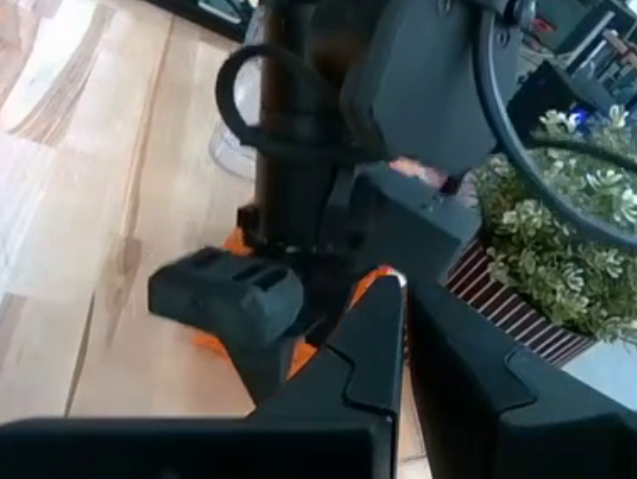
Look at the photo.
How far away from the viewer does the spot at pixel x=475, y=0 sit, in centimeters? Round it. 16 cm
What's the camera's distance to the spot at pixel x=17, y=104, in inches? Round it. 16 in
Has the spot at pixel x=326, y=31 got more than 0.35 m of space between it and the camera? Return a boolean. false
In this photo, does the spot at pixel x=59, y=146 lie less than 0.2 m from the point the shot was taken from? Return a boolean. false
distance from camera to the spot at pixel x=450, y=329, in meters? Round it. 0.08 m
